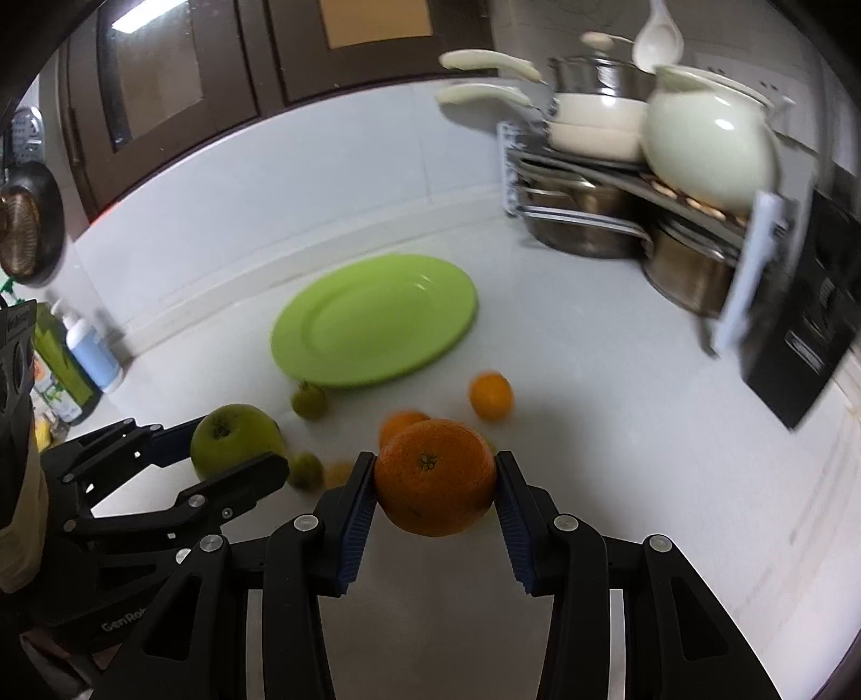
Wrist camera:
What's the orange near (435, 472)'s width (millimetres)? 39
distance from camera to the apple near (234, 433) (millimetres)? 128
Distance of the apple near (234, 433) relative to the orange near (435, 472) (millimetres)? 96
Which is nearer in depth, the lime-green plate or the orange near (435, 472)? orange
